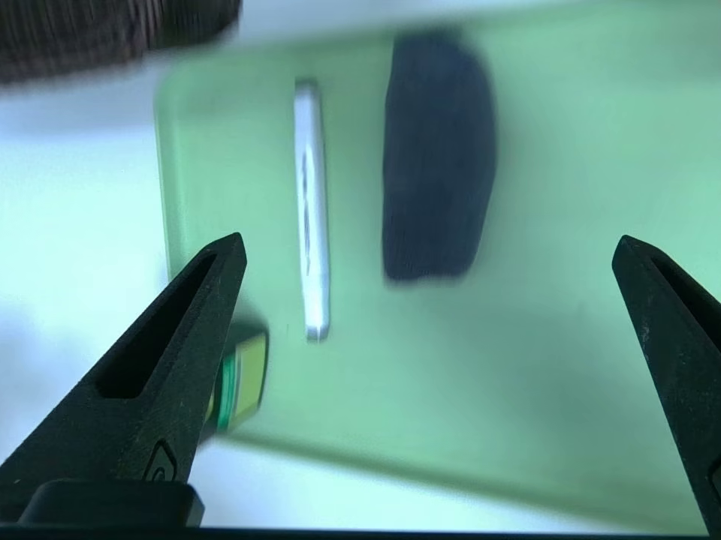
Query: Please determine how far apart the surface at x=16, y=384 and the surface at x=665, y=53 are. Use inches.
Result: 22.5
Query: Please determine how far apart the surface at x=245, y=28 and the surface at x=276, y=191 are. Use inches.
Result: 4.2
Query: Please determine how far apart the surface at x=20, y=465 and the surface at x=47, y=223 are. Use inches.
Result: 16.7
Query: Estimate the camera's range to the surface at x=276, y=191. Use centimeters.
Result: 32.1
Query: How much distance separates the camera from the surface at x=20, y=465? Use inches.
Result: 2.5
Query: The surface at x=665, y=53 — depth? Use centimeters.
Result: 22.3
